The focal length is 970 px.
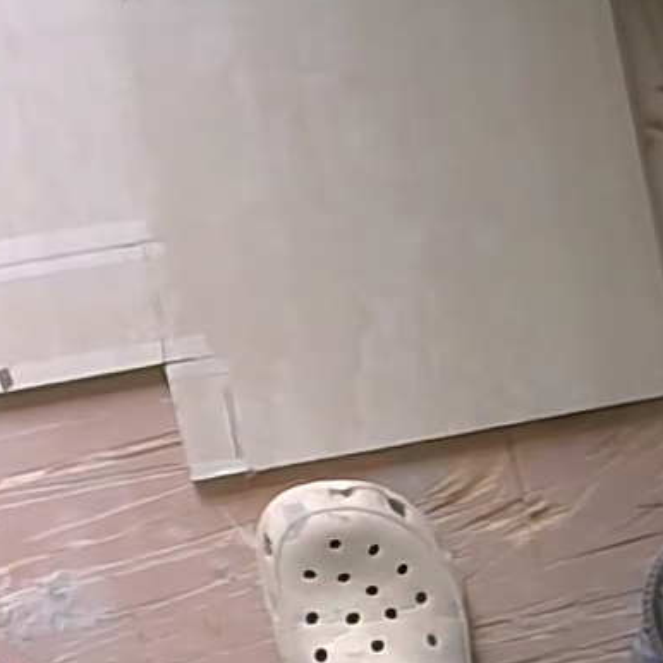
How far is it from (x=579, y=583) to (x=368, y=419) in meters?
0.176

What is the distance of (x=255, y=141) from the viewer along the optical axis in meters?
0.616

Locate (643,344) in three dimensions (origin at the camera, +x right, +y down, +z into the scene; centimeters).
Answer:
(19.4, 1.0, 62.4)

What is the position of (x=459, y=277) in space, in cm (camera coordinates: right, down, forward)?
(7.9, -3.2, 62.0)

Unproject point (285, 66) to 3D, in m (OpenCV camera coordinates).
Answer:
(-0.029, -0.162, 0.624)

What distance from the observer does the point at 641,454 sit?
63.1 cm

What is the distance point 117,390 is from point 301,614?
0.178m

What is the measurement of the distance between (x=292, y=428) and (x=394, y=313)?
96mm

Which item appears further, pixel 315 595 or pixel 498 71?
pixel 498 71

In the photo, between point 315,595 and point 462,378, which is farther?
point 462,378

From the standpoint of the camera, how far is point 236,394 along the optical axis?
59.4 centimetres

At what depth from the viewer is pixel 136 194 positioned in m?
0.602

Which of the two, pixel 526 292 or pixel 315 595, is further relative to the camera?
pixel 526 292

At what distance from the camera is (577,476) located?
62.8 centimetres

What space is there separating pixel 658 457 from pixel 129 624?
35.3 cm

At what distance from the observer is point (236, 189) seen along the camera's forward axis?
0.611 metres

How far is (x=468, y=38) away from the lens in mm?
636

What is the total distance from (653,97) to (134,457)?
1.370ft

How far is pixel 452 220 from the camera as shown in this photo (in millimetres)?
624

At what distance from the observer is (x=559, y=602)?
621 millimetres

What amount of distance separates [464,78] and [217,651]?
38.9cm
